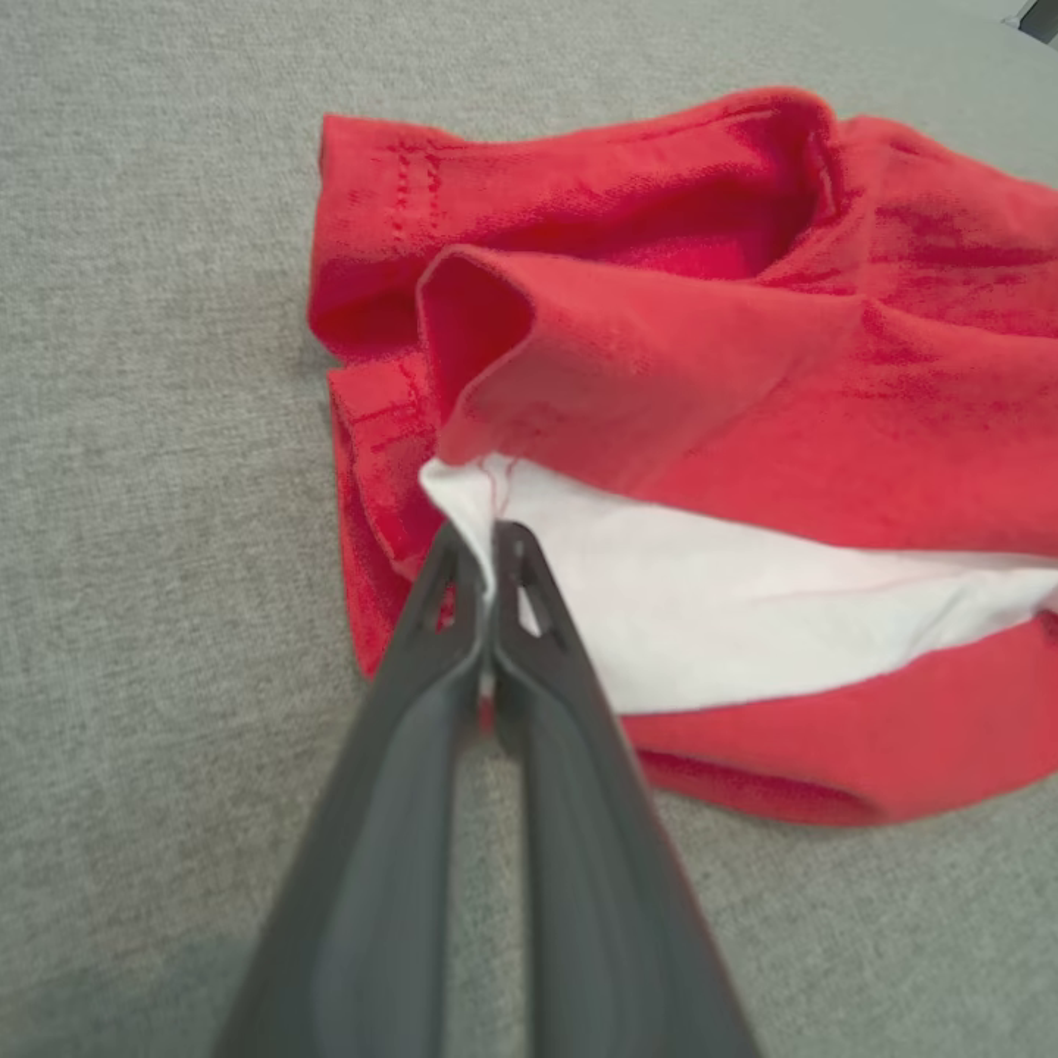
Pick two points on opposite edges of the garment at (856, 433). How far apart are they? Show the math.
Physical span ≈ 12.5 cm
Endpoints: (856, 119), (856, 823)
Span in the image = 823 − 119 = 704 px
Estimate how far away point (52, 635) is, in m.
0.10
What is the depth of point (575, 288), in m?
0.09
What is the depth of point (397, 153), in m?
0.11
